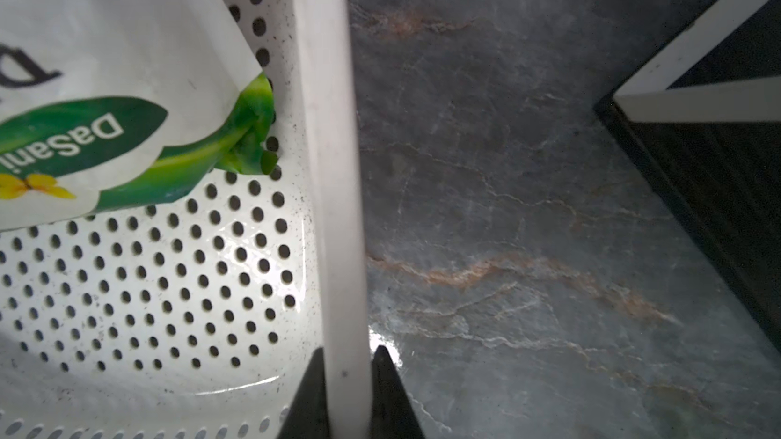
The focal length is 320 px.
[request] Horizontally, is the gripper to the left or right of the bag at (81, 83) in the frame?
[reply] Right
[request] which vertical way in the frame should the gripper move to stay clear of the bag at (81, 83)?
[reply] Down
[request] In the picture, do the jaws of the gripper sit to the left or to the right of the basket at (106, 344)?
[reply] Right
[request] Does 0.1 meters of forward motion overshoot the basket at (106, 344), in terms of where the gripper's fingertips end up?
[reply] Yes
[request] Would you say the bag at (81, 83) is farther from the viewer than the basket at (106, 344), or closer to the viewer?
[reply] Closer
